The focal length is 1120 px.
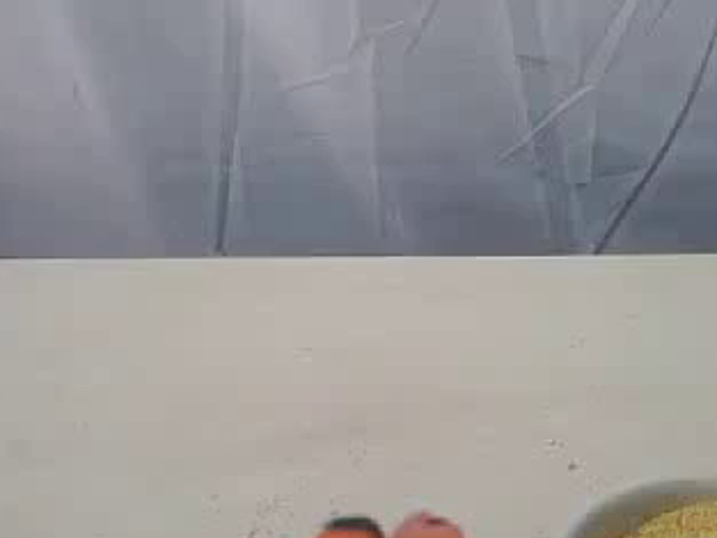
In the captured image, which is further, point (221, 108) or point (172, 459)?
point (221, 108)

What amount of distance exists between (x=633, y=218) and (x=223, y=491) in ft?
1.42

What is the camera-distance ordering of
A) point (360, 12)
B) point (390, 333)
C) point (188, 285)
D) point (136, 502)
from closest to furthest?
point (136, 502) → point (390, 333) → point (188, 285) → point (360, 12)

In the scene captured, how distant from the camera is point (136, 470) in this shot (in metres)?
0.51

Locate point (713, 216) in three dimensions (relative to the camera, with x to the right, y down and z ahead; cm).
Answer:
(25.4, -3.8, 80.4)

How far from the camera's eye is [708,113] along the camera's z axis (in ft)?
2.54

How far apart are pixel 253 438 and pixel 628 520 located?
0.20 metres

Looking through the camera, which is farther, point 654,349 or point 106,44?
point 106,44

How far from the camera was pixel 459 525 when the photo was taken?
0.46 meters

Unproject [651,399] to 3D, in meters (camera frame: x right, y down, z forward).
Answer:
(0.141, 0.063, 0.539)

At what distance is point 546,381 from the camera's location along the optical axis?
0.56 m

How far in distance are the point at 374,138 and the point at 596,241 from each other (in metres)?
0.18

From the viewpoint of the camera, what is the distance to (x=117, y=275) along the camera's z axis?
698 mm

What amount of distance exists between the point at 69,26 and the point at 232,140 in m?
0.13

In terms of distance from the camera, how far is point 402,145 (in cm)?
80.3

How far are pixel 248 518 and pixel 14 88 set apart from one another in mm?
452

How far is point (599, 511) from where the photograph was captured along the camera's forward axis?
37.7cm

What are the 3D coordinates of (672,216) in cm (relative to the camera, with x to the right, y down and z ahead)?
(22.5, -3.8, 80.7)

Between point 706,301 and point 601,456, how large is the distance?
0.17 meters

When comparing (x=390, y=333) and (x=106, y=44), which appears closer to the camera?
(x=390, y=333)

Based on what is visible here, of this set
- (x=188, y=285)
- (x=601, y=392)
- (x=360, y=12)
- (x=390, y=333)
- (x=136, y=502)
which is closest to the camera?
(x=136, y=502)

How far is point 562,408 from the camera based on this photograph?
0.53m

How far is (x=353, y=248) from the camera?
2.740 feet
